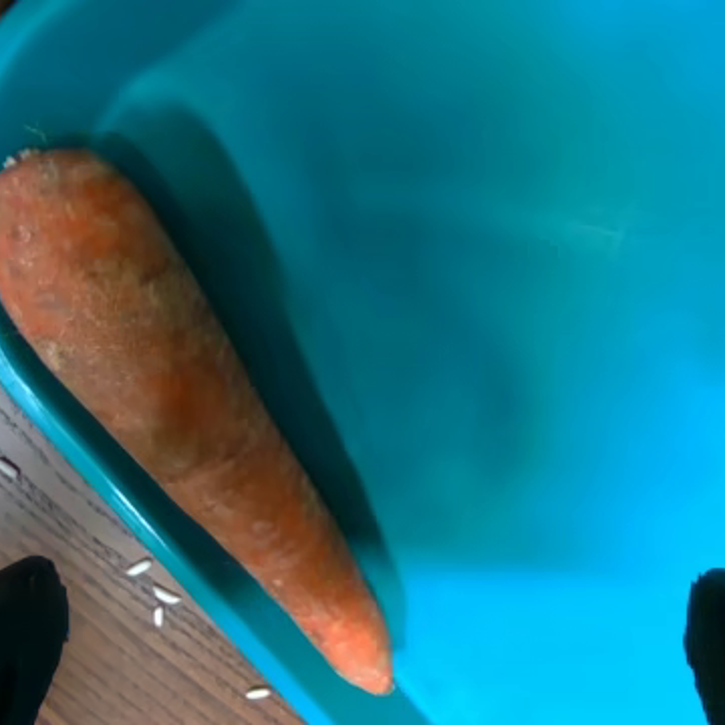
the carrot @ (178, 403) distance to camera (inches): 4.2
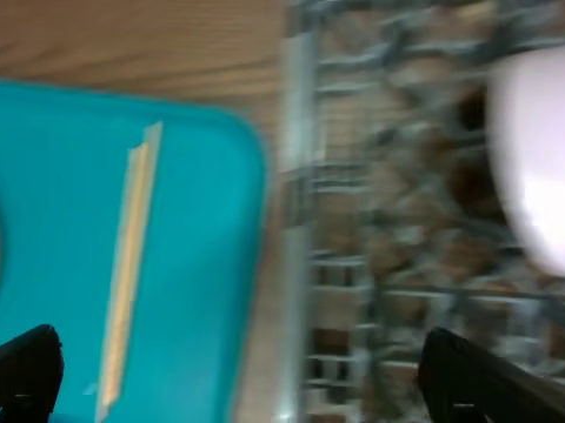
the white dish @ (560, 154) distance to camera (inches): 5.9
